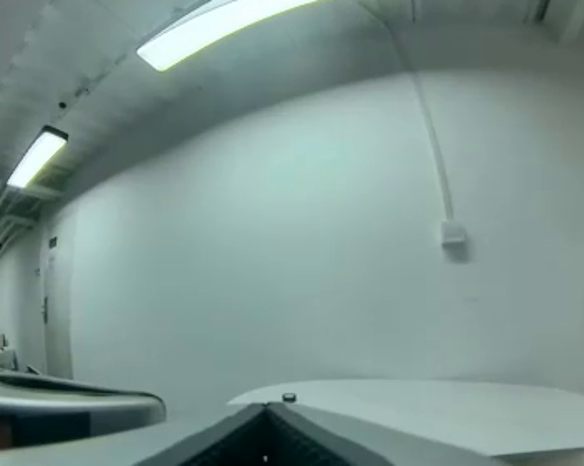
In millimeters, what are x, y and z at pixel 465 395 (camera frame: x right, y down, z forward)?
(603, 521, 647)

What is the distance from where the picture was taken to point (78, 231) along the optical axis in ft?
6.431

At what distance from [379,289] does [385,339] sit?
206 millimetres

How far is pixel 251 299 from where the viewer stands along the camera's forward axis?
1170 millimetres

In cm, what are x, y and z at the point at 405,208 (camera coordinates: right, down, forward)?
(47.6, -11.3, 102.6)

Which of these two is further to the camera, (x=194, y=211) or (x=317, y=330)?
(x=194, y=211)

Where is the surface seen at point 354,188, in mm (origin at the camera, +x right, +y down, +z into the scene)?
(277, -203, 1122)

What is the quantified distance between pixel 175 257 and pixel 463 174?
1.540 metres

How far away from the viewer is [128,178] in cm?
176.8

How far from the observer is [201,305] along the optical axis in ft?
4.140

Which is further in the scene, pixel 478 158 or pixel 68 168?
pixel 68 168

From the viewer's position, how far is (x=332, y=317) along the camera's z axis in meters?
1.021

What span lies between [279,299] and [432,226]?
2.401ft

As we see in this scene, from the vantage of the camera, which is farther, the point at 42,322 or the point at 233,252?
the point at 42,322

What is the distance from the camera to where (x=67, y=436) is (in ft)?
0.169

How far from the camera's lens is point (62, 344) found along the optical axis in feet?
5.906

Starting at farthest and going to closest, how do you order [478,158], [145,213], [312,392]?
[145,213] → [478,158] → [312,392]

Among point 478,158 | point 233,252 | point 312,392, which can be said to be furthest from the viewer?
point 233,252

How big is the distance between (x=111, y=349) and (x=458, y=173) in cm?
239.5

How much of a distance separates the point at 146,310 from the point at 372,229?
55.90 inches

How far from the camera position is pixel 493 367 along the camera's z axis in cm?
75.0

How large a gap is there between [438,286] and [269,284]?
2.408ft

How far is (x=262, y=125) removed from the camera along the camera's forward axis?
4.537ft
